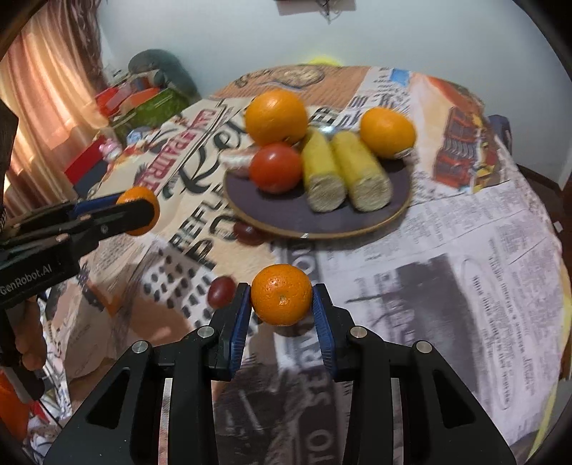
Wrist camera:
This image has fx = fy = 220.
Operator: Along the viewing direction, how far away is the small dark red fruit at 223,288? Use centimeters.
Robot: 15.0 cm
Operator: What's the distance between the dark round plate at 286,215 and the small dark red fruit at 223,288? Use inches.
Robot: 3.2 in
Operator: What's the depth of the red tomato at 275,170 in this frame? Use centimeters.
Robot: 18.5 cm
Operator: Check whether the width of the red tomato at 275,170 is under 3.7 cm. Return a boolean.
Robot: false
